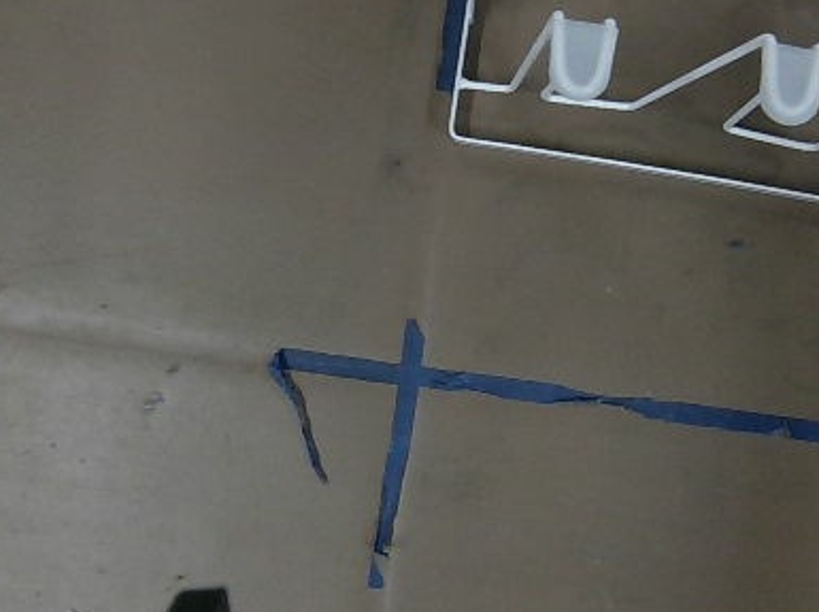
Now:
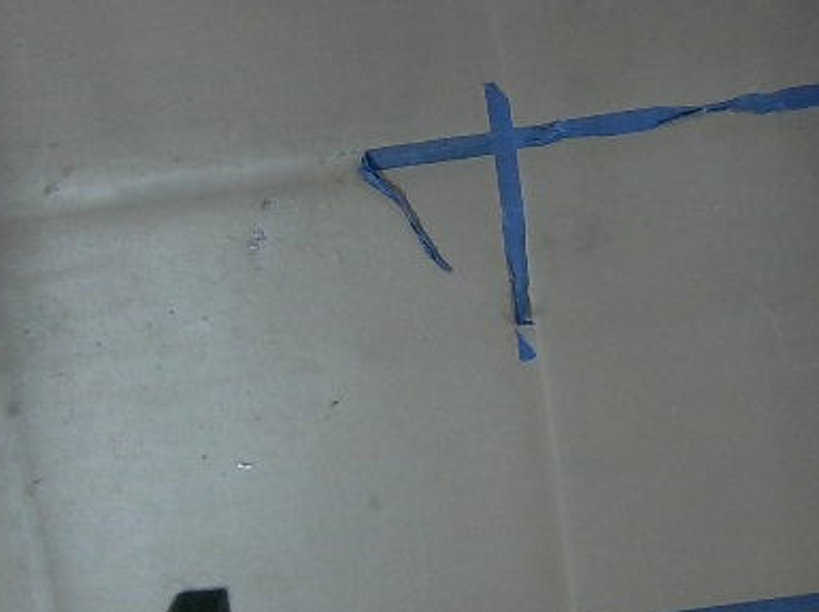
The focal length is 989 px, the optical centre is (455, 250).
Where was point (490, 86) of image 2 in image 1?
[411, 322]
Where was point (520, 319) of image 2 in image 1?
[378, 547]
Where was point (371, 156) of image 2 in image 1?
[284, 354]
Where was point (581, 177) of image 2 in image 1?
[471, 429]
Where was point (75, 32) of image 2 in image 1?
[49, 166]
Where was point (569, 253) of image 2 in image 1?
[440, 497]
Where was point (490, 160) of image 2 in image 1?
[392, 389]
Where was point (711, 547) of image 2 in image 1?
out of view
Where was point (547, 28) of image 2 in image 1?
[477, 286]
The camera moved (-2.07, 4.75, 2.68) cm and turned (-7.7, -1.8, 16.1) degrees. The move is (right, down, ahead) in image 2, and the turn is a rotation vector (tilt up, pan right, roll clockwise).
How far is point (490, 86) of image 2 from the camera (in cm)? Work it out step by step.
In image 1: (411, 322)
Lens distortion: small
With the camera's turn undone = (411, 322) rotated by (7.7, 1.8, -16.1) degrees = (445, 196)
Disparity in y = 196 - 86 = 110 px
Pixels from centre = 196 - 250 = -54 px
Depth = (focal length * move down - pixels from centre * move ahead) / disparity = (989 * 4.75 - (-54) * 2.68) / 110 = (4697.75 - (-144.72)) / 110 = 4842.47 / 110 = 44.0 cm
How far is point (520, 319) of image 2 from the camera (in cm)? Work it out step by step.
In image 1: (378, 547)
Lens distortion: small
With the camera's turn undone = (378, 547) rotated by (7.7, 1.8, -16.1) degrees = (475, 413)
Disparity in y = 413 - 319 = 94 px
Pixels from centre = 413 - 250 = 163 px
Depth = (focal length * move down - pixels from centre * move ahead) / disparity = (989 * 4.75 - 163 * 2.68) / 94 = (4697.75 - 436.84) / 94 = 4260.91 / 94 = 45.3 cm
